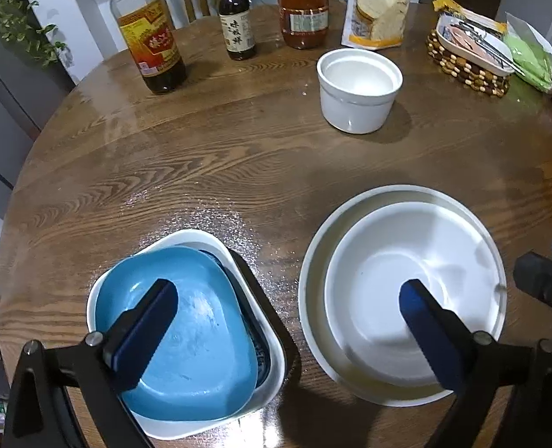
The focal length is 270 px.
**Question:** How far from the camera would you say point x=279, y=251 is? Answer in a sentence.
**Answer:** I'd say 21.2 centimetres.

**Question:** Tell me which of point x=103, y=283 and point x=315, y=109 sits nearer to the lens. Answer in a sentence.
**Answer:** That's point x=103, y=283.

**Question:** Does the gap between the lens and point x=368, y=328 exceed 12 centimetres? True or false?
**Answer:** true

**Question:** How much distance separates the camera from point x=167, y=380? Answer in a sentence.
**Answer:** It's roughly 16.4 centimetres from the lens.

**Question:** How far is point x=213, y=386 from where the picture was taken? Tell me briefly.
**Answer:** Maybe 16.2 centimetres.

**Question:** How far is point x=219, y=370 from me, looking through this camera? Tell me briefly.
**Answer:** 16.6 centimetres, roughly.

